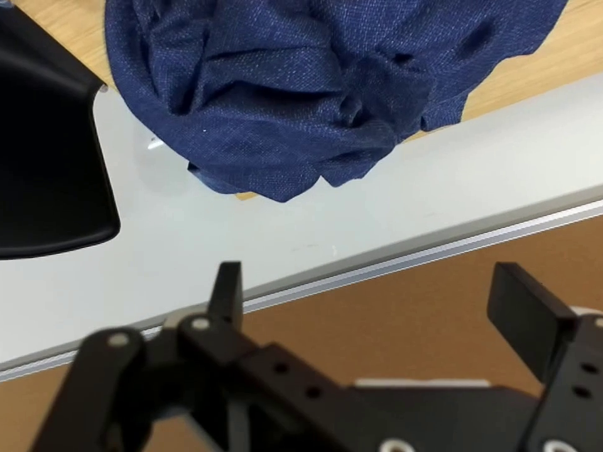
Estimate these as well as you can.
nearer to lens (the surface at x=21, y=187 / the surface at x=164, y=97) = The surface at x=164, y=97.
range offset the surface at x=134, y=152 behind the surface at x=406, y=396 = 87.0 centimeters.
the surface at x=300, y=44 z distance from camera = 38.5 centimeters.
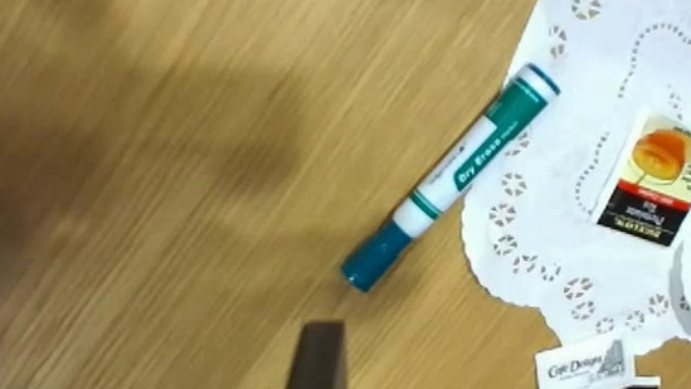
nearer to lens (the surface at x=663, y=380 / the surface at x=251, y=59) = The surface at x=251, y=59.
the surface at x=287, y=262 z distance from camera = 43.1 centimeters.
